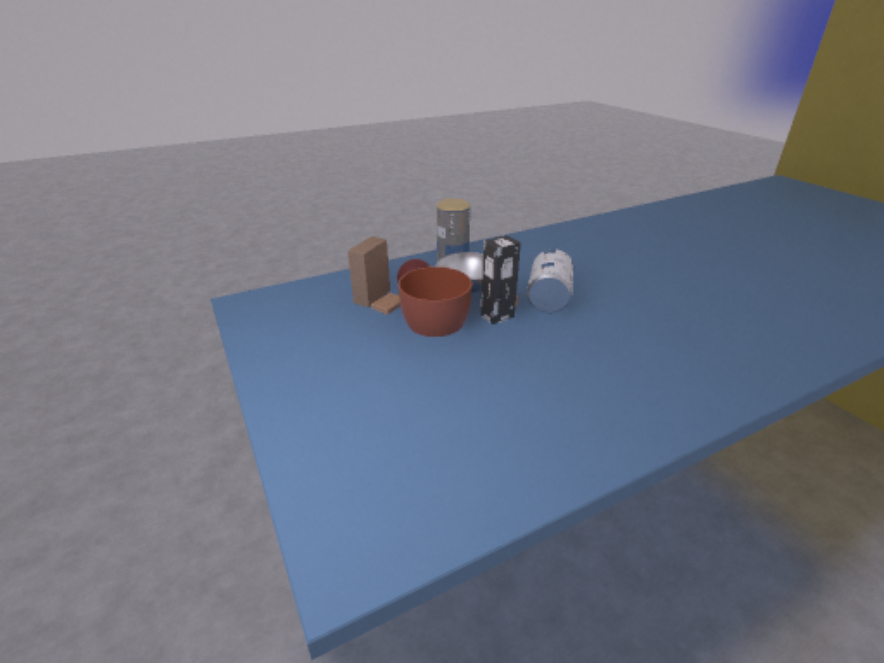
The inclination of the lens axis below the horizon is 33 deg.
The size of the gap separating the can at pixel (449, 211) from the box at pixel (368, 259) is 5.6 inches.
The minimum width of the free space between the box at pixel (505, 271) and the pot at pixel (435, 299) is 0.8 inches.
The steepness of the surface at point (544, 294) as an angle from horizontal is 90 deg.
